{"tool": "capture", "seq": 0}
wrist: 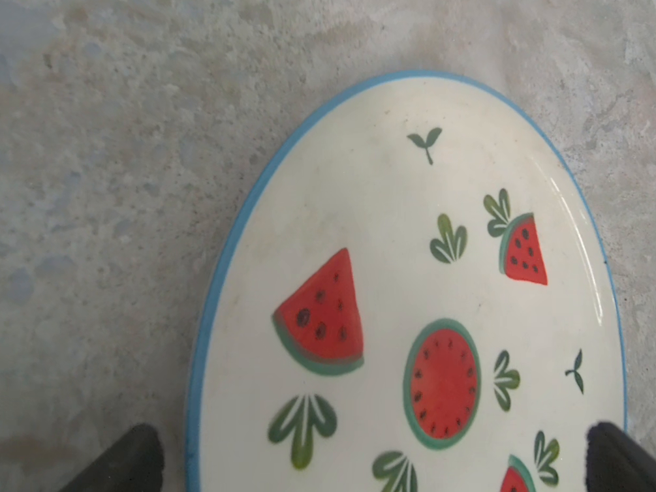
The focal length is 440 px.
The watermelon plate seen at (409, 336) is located 6 cm from the end effector's fingertips.
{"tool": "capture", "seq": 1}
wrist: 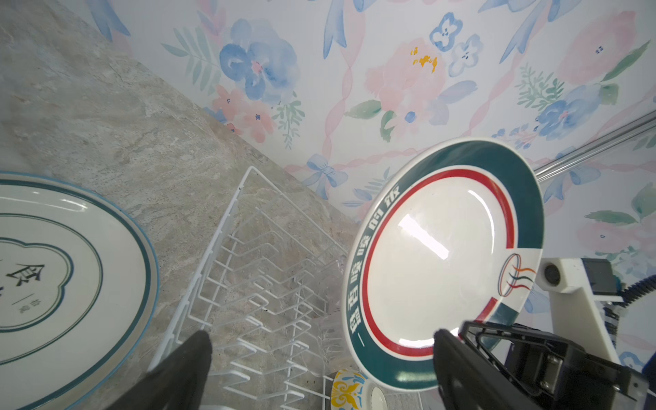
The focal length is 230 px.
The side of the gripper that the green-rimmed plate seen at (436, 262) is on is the right.
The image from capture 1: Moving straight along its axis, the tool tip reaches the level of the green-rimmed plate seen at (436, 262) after 10 cm.
